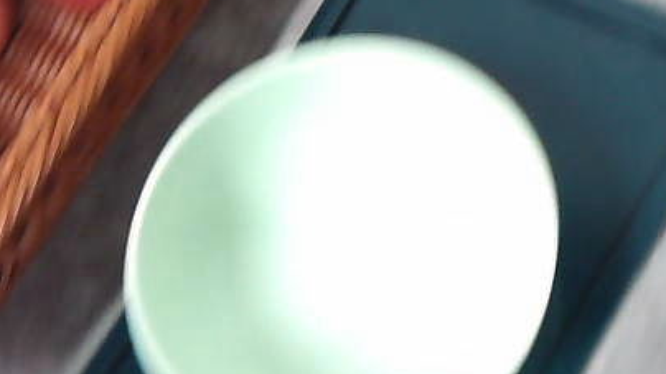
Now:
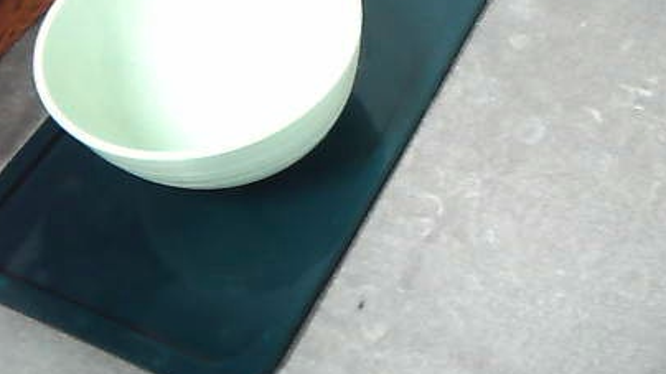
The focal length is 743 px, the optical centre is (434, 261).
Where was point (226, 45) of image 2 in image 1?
[368, 190]
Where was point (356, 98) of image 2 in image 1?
hidden
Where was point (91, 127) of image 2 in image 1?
[201, 360]
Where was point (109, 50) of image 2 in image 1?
[223, 216]
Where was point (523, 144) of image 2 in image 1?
out of view
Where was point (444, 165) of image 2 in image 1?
out of view
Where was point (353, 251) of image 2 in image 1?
out of view
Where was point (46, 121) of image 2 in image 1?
hidden
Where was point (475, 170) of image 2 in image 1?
out of view
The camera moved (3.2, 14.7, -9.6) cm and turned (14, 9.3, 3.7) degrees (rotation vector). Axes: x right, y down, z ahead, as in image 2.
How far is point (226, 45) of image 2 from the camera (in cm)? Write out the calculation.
Match in image 1: (368, 190)
Lens distortion: small
With the camera's turn undone = (368, 190) rotated by (-14, -9.3, -3.7) degrees = (243, 382)
Shift in y = 382 - 45 = 337 px
Pixels from centre = 382 - 261 = 121 px
Depth = (focal length × move down - pixels from centre × move ahead) / shift = (743 × 14.7 - 121 × (-9.6)) / 337 = (10922.1 - (-1161.6)) / 337 = 12083.7 / 337 = 35.9 cm
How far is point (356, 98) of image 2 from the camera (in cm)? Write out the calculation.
Match in image 1: hidden, so can't triangulate
Depth by eye ≈ 36.3 cm
